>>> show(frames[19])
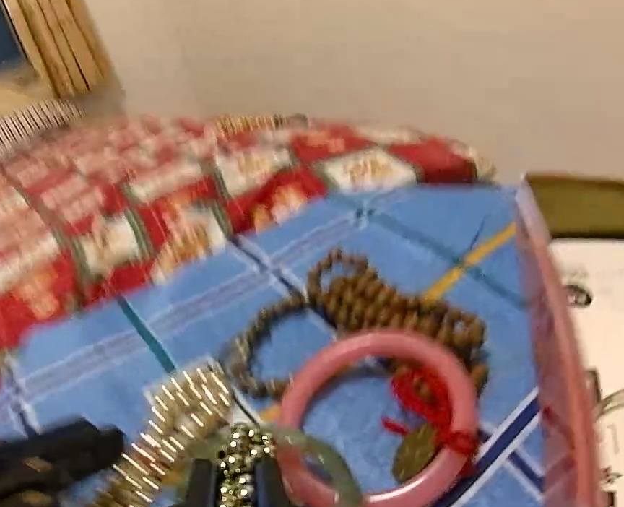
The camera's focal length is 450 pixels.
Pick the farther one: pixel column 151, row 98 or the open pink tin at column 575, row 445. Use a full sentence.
Of pixel column 151, row 98 and the open pink tin at column 575, row 445, the more distant from the viewpoint is pixel column 151, row 98.
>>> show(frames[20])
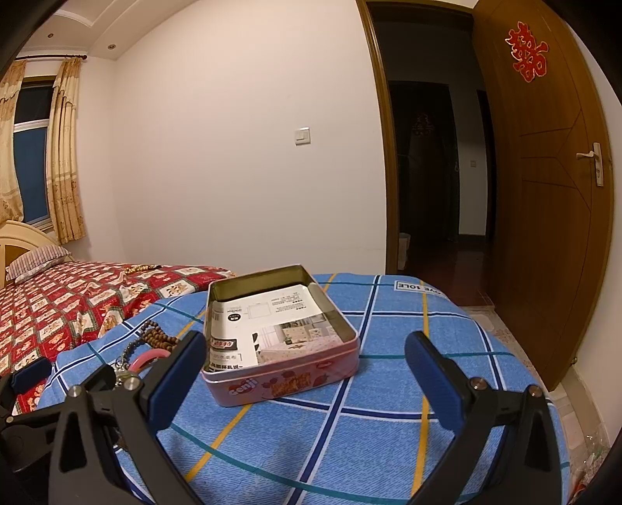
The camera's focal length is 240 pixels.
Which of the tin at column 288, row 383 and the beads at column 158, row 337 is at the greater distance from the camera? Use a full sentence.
Of the tin at column 288, row 383 and the beads at column 158, row 337, the one sitting further away is the beads.
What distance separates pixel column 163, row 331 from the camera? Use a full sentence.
Pixel column 163, row 331 sits 0.276 meters from the camera.
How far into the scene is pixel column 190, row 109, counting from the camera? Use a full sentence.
The distance from the camera to pixel column 190, row 109 comes out to 1.260 meters.
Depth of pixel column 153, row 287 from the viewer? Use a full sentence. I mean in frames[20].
The distance from the camera to pixel column 153, row 287 comes out to 0.476 meters.
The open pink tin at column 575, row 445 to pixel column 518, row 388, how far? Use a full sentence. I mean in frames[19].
The distance from the open pink tin at column 575, row 445 to pixel column 518, row 388 is 0.061 meters.
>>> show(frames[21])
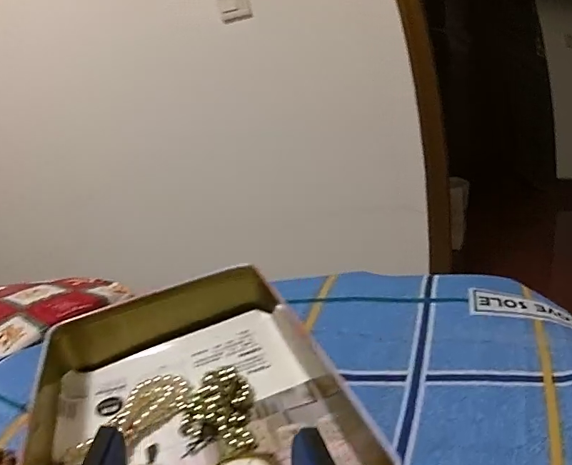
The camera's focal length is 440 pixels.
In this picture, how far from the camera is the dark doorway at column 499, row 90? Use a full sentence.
In camera coordinates, the dark doorway at column 499, row 90 has a depth of 2.384 meters.
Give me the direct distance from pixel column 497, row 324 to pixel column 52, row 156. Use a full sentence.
The distance of pixel column 497, row 324 from pixel column 52, row 156 is about 1.523 meters.
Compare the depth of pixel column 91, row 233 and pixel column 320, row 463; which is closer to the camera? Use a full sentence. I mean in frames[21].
In the depth comparison of pixel column 91, row 233 and pixel column 320, row 463, the closer one is pixel column 320, row 463.
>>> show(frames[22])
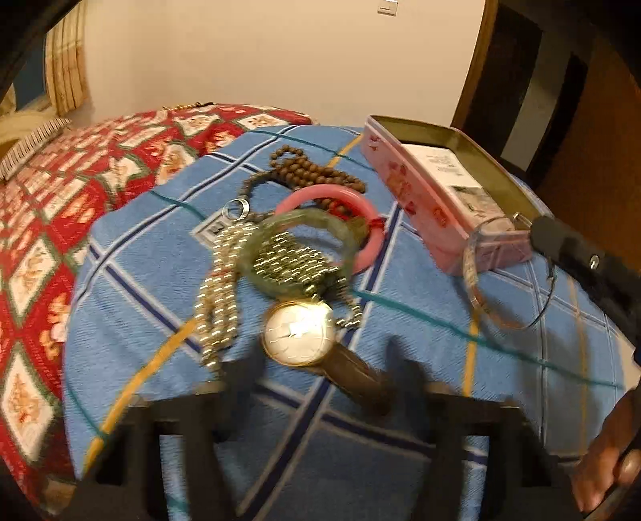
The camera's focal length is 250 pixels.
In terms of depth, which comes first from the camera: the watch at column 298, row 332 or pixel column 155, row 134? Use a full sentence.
From the camera's viewpoint, the closer of the watch at column 298, row 332 and pixel column 155, row 134 is the watch at column 298, row 332.
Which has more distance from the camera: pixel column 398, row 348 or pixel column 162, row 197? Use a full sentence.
Given pixel column 162, row 197 and pixel column 398, row 348, the farther one from the lens is pixel column 162, row 197.
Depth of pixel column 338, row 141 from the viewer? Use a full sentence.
The distance from the camera to pixel column 338, row 141 comes out to 0.266 meters.
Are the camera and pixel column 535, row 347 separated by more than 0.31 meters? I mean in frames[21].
nope
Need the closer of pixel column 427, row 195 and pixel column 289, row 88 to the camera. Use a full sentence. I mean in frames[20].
Of pixel column 289, row 88 and pixel column 427, row 195, the one nearer the lens is pixel column 289, row 88.
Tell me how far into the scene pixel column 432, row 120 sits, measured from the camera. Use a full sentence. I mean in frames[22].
Pixel column 432, row 120 lies at roughly 0.981 meters from the camera.
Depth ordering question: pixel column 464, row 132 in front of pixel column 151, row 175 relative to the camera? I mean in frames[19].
nope
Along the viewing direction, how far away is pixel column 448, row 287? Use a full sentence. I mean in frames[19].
The camera sees pixel column 448, row 287 at a depth of 0.222 meters.
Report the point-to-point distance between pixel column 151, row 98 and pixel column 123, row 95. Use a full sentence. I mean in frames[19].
The distance separating pixel column 151, row 98 and pixel column 123, row 95 is roughly 0.149 meters.
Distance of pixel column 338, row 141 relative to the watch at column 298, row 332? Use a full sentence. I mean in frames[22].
Between the watch at column 298, row 332 and pixel column 338, row 141, the distance is 0.244 meters.
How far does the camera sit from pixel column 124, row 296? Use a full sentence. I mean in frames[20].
The distance from the camera to pixel column 124, row 296 comes out to 0.414 meters.
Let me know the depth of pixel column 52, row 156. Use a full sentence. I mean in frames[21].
The distance from the camera to pixel column 52, row 156 is 1.395 meters.
